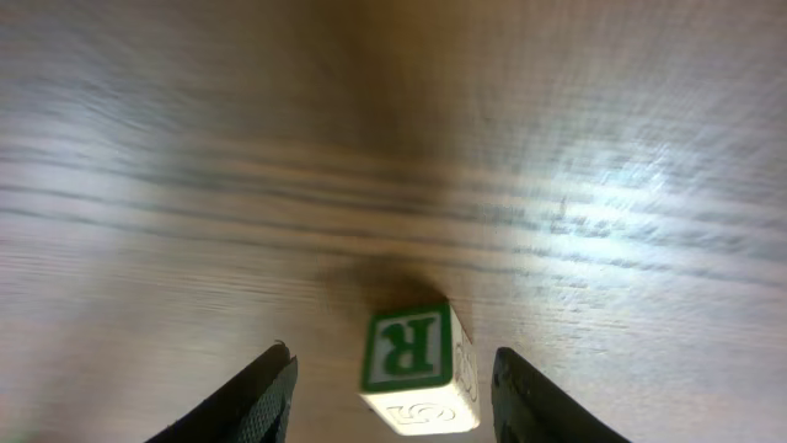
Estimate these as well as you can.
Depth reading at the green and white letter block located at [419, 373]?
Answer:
11.8 cm
